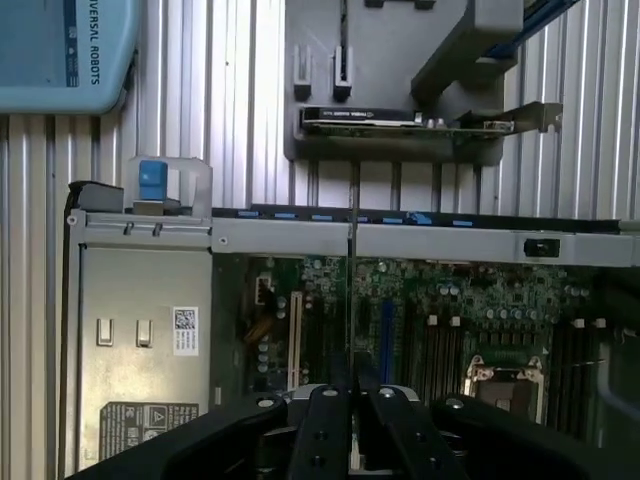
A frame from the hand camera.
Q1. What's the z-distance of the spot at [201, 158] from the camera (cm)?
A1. About 36.4 cm from the camera.

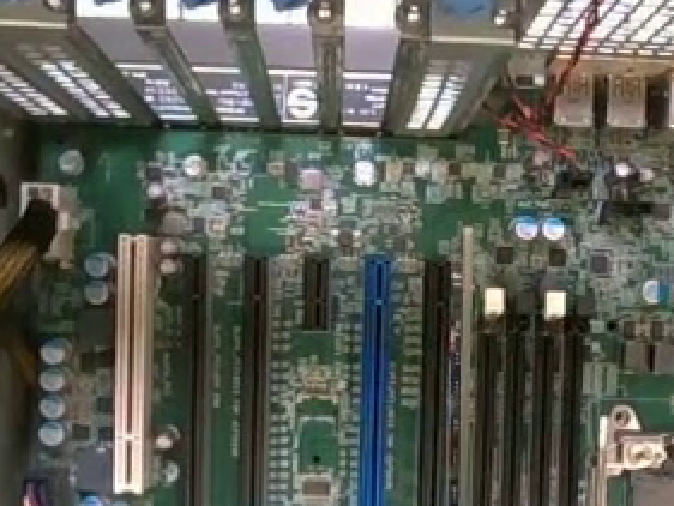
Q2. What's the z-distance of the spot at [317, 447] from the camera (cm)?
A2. About 32.5 cm from the camera.

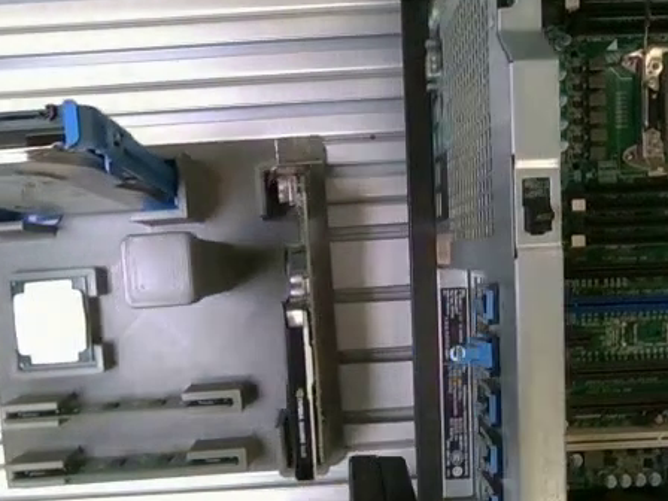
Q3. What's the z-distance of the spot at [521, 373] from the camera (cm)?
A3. About 20.3 cm from the camera.

